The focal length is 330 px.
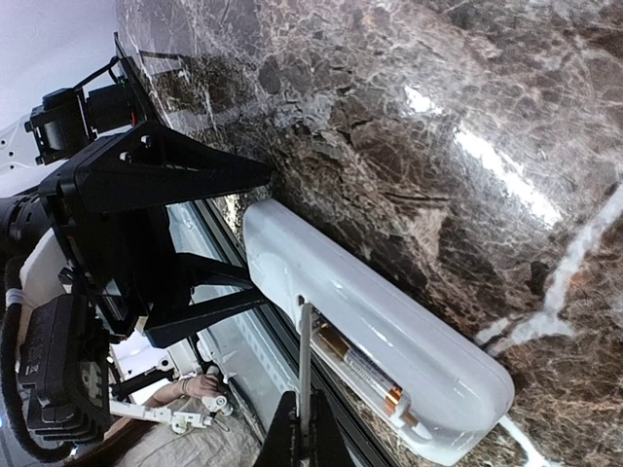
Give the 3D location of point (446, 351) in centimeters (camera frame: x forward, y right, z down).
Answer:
(7.8, 3.7, 3.1)

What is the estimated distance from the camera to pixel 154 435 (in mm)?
733

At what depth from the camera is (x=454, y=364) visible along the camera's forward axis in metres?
0.07

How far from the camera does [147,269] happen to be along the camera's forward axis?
0.18m

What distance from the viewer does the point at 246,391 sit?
48.6 cm

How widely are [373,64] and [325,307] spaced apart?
77 mm

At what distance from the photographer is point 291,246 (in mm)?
123

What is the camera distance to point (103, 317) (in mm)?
151

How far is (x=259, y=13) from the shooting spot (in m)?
0.11

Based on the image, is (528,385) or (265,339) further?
(265,339)

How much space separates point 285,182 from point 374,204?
53 millimetres

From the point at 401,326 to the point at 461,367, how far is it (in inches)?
0.81

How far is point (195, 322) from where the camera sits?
0.17 m

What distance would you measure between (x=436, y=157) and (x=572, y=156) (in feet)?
0.11

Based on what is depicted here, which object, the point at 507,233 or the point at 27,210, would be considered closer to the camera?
the point at 507,233

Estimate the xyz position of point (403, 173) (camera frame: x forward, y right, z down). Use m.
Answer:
(0.086, 0.027, -0.016)

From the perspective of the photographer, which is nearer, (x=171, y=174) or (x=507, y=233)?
(x=507, y=233)
